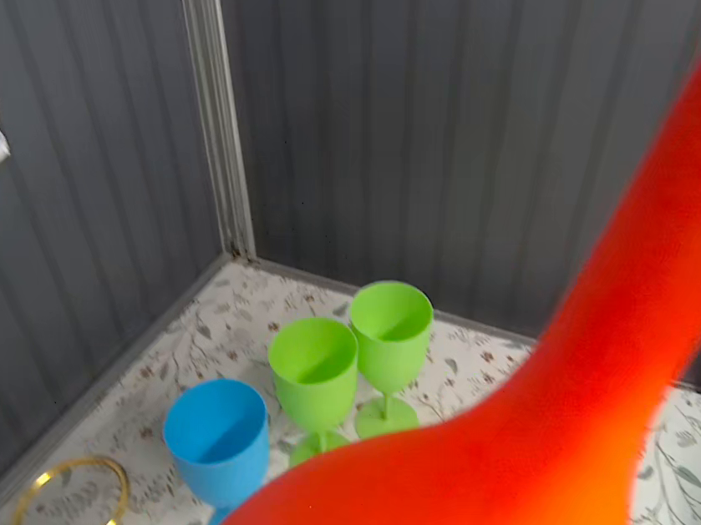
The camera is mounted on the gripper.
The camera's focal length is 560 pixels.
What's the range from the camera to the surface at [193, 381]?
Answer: Depth: 70.5 centimetres.
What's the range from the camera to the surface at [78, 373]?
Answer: Depth: 70.2 centimetres.
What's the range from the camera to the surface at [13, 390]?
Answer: Depth: 61.8 centimetres.
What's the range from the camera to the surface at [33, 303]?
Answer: Depth: 62.2 centimetres.
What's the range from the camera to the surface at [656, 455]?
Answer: Depth: 61.0 centimetres.
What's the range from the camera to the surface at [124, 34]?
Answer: Depth: 66.8 centimetres.
